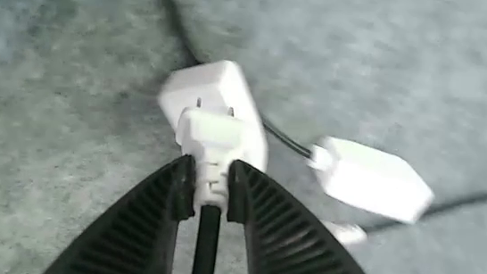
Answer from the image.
What is the maximum extent of the white plug near (375, 181)? Round it.
Answer: 6 centimeters
